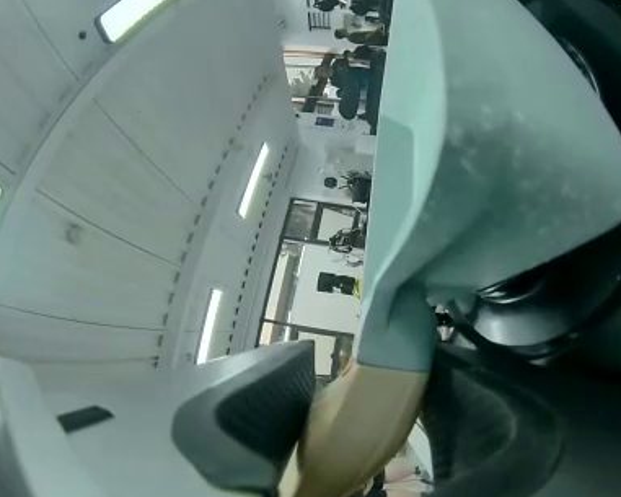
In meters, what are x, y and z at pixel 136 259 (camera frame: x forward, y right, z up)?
(2.144, -1.620, -0.128)

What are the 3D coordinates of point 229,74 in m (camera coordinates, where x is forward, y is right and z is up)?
(2.659, -1.103, 2.123)

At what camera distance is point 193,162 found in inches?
102.66

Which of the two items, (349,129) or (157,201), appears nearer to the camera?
(157,201)

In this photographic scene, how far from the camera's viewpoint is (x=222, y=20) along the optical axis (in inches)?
83.66

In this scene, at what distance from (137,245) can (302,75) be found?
5.67 m

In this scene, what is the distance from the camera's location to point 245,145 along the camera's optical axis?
3.39m

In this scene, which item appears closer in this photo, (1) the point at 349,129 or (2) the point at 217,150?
(2) the point at 217,150

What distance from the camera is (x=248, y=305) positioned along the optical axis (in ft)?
15.06

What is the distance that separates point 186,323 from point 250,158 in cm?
245.9

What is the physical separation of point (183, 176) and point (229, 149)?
93.5 centimetres

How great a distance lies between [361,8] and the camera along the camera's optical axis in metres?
1.85

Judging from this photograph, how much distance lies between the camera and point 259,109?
3.47 m

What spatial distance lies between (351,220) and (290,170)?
5.241 ft

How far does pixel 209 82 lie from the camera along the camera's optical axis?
240.4 centimetres

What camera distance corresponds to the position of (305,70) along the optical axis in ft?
18.02

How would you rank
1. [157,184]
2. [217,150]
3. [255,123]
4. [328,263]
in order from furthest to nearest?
[328,263] > [255,123] > [217,150] > [157,184]

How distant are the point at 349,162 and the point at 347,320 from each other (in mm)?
3087

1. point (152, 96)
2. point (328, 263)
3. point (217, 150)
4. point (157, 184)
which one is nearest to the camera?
point (152, 96)

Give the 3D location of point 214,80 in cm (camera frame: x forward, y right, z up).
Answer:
(246.1, -118.2, 187.8)

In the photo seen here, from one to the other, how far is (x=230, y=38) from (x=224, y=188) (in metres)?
1.86

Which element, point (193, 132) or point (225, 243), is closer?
point (193, 132)

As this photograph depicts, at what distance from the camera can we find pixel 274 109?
3.89 m
